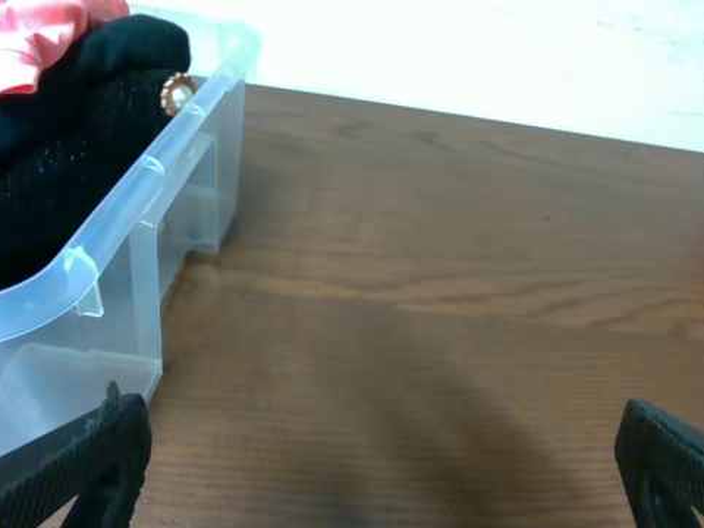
**Question:** Which is the more distant of the pale wall seen at (533, 60) and the point at (148, 112)? Answer in a sentence.
**Answer:** Of the pair the pale wall seen at (533, 60) and the point at (148, 112), the one farther out is the pale wall seen at (533, 60).

**Question:** Which is the more distant of the point at (209, 261) and the point at (346, 497)? Answer in a sentence.
**Answer:** Of the pair the point at (209, 261) and the point at (346, 497), the one farther out is the point at (209, 261).

**Question:** Which is the more distant of the point at (115, 339) and the point at (153, 163)? Answer in a sentence.
**Answer:** Of the pair the point at (115, 339) and the point at (153, 163), the one farther out is the point at (115, 339).

**Question:** Which is the more distant of the point at (84, 182) and the point at (525, 319)? Answer in a sentence.
**Answer:** Of the pair the point at (84, 182) and the point at (525, 319), the one farther out is the point at (525, 319).

